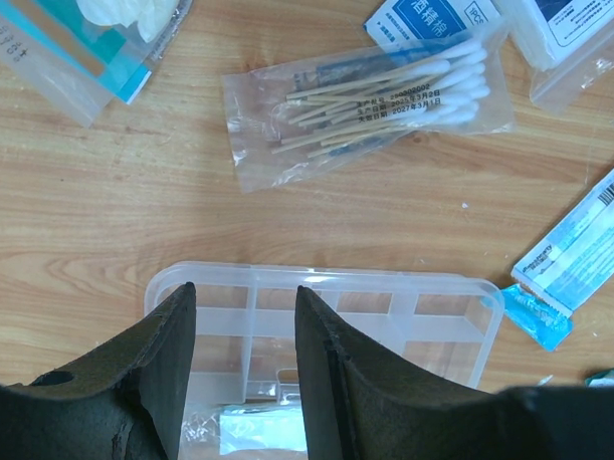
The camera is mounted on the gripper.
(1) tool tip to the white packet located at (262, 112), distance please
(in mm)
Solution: About 110 millimetres.
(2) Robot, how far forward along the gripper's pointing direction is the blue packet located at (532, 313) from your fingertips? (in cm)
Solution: About 5.9 centimetres.
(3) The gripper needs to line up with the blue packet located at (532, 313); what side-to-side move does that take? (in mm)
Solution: Right: 183 millimetres.
